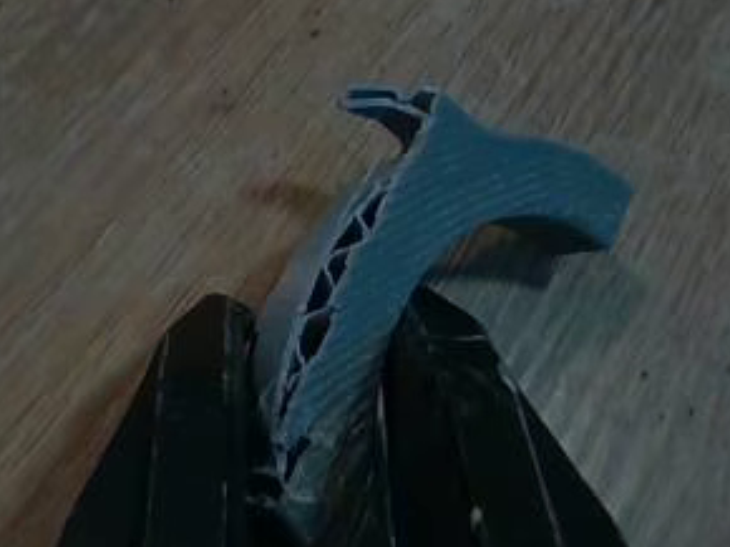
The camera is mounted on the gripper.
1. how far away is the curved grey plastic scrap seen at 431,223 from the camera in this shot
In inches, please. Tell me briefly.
The camera is 3.9 inches from the curved grey plastic scrap seen at 431,223.
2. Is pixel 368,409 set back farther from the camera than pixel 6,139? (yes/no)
no
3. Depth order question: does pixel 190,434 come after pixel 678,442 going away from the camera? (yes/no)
no
